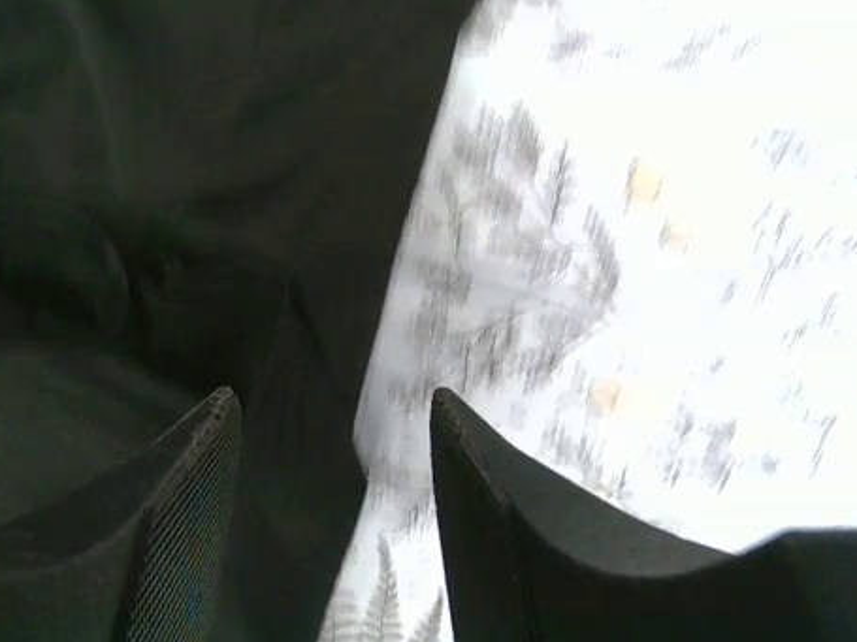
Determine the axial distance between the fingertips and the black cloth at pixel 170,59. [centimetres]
14.2

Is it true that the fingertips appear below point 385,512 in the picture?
no

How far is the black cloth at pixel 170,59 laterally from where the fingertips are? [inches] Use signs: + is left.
2.2

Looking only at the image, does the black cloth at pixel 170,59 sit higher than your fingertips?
yes

